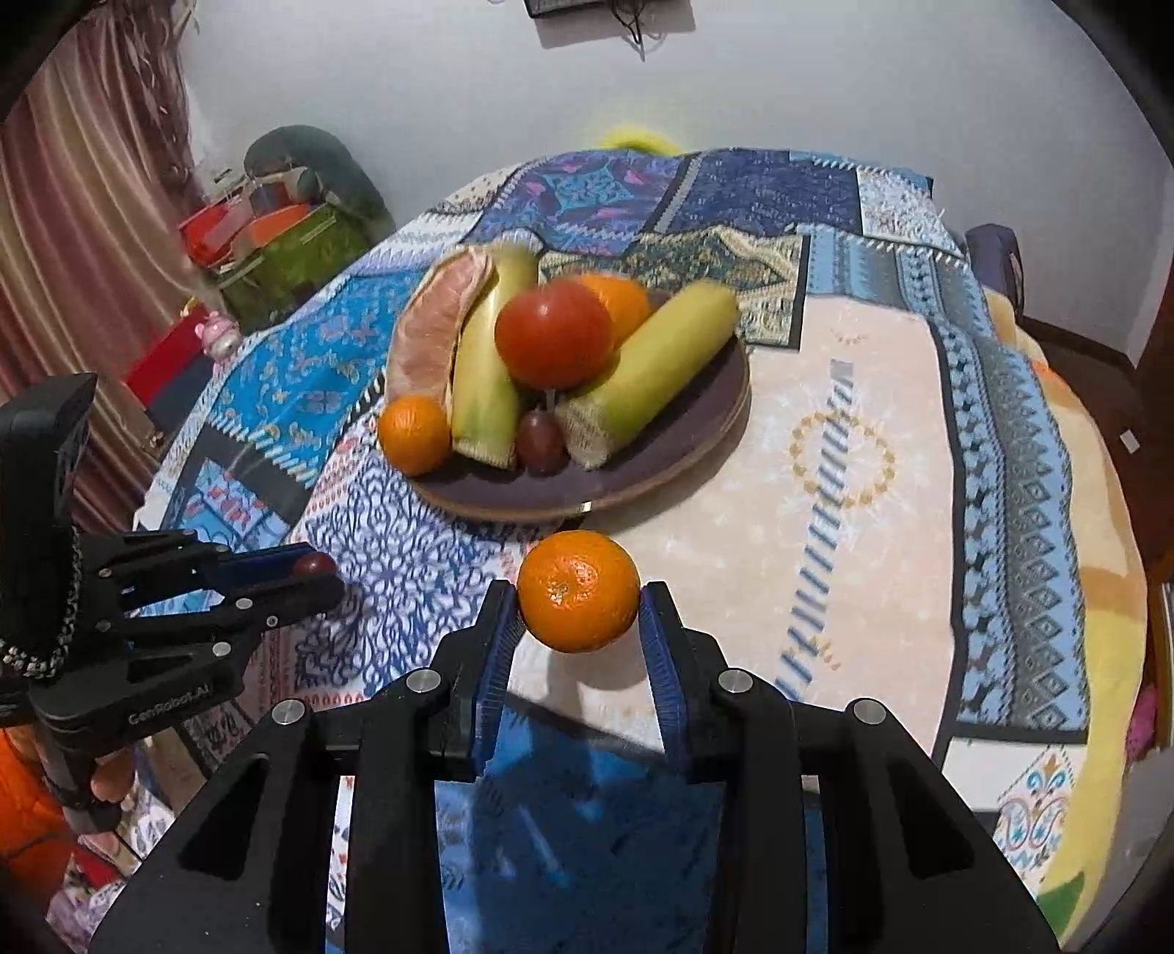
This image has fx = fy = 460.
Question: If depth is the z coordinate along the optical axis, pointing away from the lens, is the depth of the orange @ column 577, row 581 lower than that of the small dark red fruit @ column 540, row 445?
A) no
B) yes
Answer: B

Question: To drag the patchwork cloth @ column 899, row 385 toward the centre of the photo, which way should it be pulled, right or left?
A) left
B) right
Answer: A

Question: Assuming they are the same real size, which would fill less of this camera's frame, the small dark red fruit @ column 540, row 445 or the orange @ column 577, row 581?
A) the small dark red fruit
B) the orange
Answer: A

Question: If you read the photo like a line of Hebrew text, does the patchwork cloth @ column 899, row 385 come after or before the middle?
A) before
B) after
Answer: A

